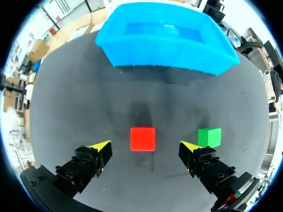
Tell me how far into the scene pixel 164,127 sits, measured from the camera. Roughly is fine. Write numbers in words.

fourteen centimetres

depth of the green cube at 209,137
Roughly is fine. Write numbers in words.

eleven centimetres

How far away does the blue plastic box at 164,58 sit from the point where this was shot? Roughly is fine. Write numbers in words.

thirteen centimetres

Which lies at a shorter distance from the camera: pixel 221,86 or the red cube at 142,139?

the red cube at 142,139

Need depth of pixel 101,65 from the camera. Roughly is fine. Write numbers in words.

fifteen centimetres

